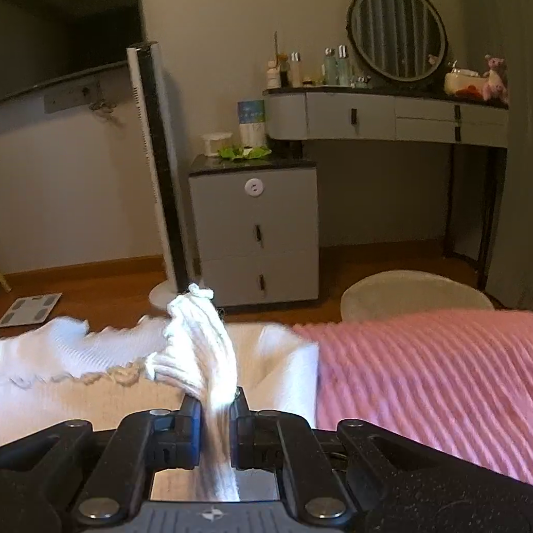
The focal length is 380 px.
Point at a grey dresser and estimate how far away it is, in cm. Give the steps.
Pixel: (254, 211)
Opposite edges: (196, 231), (317, 226)
Span in the image = sqrt((317 - 196)^2 + (231 - 226)^2) = 121 px
Actual span ≈ 39.7 cm
Distance = focal length * actual span / span in the image = 380 * 39.7 / 121 = 124.7 cm
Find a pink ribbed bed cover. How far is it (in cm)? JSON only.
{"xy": [517, 394], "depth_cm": 25.1}
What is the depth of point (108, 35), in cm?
122.9
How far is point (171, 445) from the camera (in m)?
0.092
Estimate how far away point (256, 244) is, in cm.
124.6
